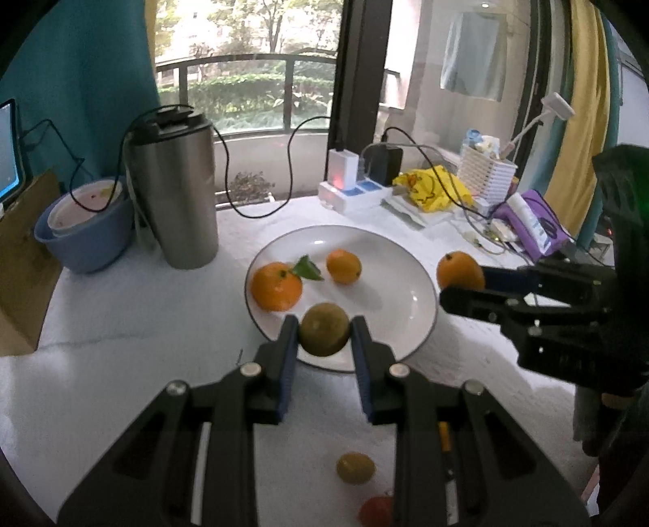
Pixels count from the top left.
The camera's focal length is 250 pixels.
**Question:** How much farther from the camera is the surface at x=364, y=136 than the large orange at x=277, y=286, in centimeters? Roughly is fine.
**Answer:** approx. 23 centimetres

**Question:** closer one? the yellow fruit at x=356, y=467 / the white tablecloth at x=122, y=324
**Answer:** the yellow fruit

**Question:** please estimate depth for the small orange at x=344, y=266
In centimeters, please. Roughly is fine.
**Answer:** approx. 24 centimetres

**Question:** Say whether the white plate at x=390, y=260 is located less than 10 centimetres from the camera that shot this. Answer yes or no.
**Answer:** no

**Question:** Tell me the distance between the small orange at x=344, y=266 and the greenish-yellow fruit at x=325, y=329. In centimeters, please. Roughly is fine.
**Answer:** approx. 13 centimetres

**Question:** Which one is farther, camera-wise: the greenish-yellow fruit at x=325, y=329 or the steel tumbler at x=175, y=191?
**Answer:** the steel tumbler

**Question:** How much farther from the camera is the surface at x=356, y=243 than the green leaf at x=308, y=268, in centimeters? Roughly is fine.
**Answer:** approx. 7 centimetres

**Question:** Is the surface at x=400, y=324 farther from the camera than the surface at x=336, y=470, or is it the other way around?
**Answer:** the surface at x=400, y=324

